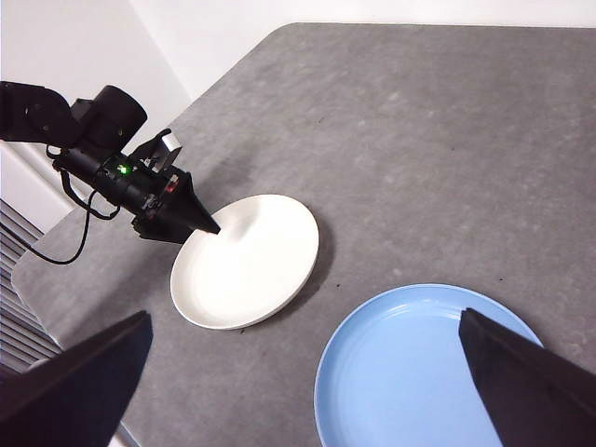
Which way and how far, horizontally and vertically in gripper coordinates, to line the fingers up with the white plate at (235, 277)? left by 3.5 in / down by 7.3 in
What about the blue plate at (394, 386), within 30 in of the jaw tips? yes
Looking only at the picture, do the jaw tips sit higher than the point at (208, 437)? yes
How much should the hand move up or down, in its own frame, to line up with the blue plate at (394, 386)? down by 8.0 in
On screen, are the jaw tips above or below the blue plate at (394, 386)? above
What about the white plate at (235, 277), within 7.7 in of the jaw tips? no
